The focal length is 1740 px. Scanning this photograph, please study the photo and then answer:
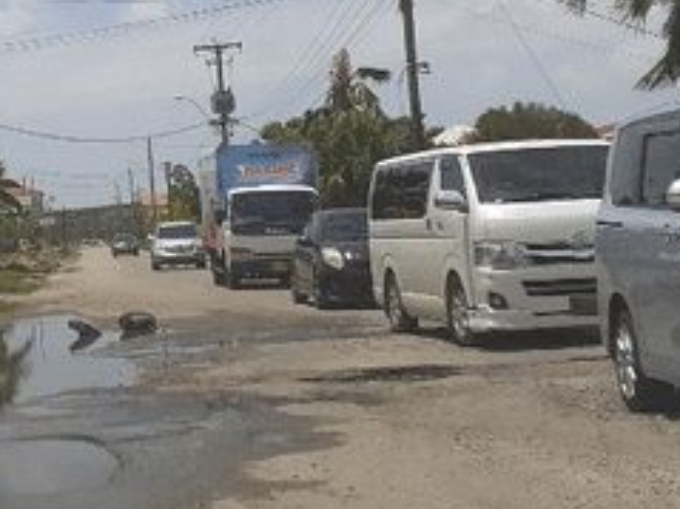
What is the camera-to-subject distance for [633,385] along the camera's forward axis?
39.4ft

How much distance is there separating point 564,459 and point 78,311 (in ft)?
73.5

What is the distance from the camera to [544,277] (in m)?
16.9

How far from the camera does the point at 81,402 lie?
15.3 meters

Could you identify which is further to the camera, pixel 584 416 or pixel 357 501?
pixel 584 416

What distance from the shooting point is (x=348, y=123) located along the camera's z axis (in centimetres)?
6115

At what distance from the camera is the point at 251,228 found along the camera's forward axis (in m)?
37.2

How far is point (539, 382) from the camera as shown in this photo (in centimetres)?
1425

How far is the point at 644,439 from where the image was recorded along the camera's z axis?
35.7ft

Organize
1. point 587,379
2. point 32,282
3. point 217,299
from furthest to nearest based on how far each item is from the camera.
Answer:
point 32,282 → point 217,299 → point 587,379

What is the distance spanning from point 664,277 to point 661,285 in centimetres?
7

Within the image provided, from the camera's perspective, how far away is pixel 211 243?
147 ft

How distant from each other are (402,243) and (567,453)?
945cm

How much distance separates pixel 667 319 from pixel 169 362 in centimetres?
856

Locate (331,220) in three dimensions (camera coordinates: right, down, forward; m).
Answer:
(-0.15, -0.55, 28.36)

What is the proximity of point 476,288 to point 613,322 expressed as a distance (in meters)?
4.83

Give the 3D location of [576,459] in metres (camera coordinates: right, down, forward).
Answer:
(1.33, 1.17, 10.37)

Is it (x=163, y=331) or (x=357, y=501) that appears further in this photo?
(x=163, y=331)

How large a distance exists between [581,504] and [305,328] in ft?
46.0

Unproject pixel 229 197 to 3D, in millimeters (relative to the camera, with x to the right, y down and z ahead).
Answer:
(-2446, -1252, 38550)

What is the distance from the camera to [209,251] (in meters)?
46.5

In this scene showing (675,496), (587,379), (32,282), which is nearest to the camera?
(675,496)

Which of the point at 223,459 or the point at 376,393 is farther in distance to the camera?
the point at 376,393
